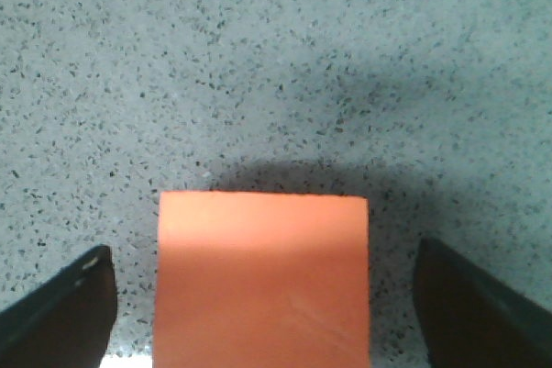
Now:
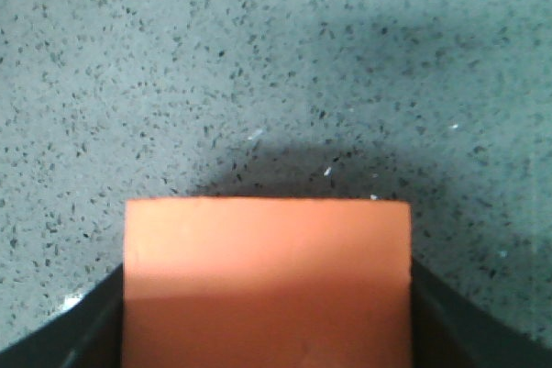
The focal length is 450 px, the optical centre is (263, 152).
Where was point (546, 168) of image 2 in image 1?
out of view
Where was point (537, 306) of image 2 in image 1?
out of view
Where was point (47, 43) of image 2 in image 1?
out of view
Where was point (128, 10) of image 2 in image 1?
out of view
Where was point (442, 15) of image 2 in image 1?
out of view
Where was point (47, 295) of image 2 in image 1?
out of view
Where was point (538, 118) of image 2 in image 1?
out of view
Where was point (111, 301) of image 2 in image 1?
on the gripper
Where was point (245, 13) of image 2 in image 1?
out of view
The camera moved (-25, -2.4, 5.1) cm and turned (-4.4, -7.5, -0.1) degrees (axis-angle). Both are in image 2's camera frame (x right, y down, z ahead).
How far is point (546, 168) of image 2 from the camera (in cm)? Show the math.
Match in image 1: out of view, so can't triangulate
Estimated depth ≈ 15.2 cm
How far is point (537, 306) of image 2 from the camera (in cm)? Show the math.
Match in image 1: out of view, so can't triangulate
Estimated depth ≈ 14.7 cm
